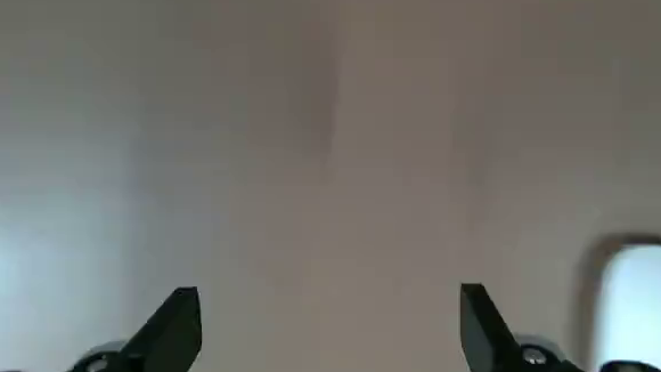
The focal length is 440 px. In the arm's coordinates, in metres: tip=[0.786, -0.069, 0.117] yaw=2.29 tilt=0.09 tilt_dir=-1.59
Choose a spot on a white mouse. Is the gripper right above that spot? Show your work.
White mouse: pixel (657, 314)
Spot straight below the gripper: (356, 214)
Offset right in the image ≈ 0.169 m
Offset up in the image ≈ -0.053 m
Image right, in the arm's axes = (cos(yaw), sin(yaw)) = (cos(2.29), sin(2.29)) = (-0.659, 0.752)
Image up, in the arm's axes = (-sin(yaw), cos(yaw)) = (-0.752, -0.659)
Move = offset right × image right + offset up × image up = 0.169 × (-0.659, 0.752) + (-0.053) × (-0.752, -0.659) = (-0.072, 0.162) m
Goal = tip + move = (0.786, -0.069) + (-0.072, 0.162) = (0.714, 0.093) m
Distance to move = √((-0.072)² + 0.162²) = 0.177 m
Lined up (within 0.02 m)? 0.177 ≥ 0.02, so no
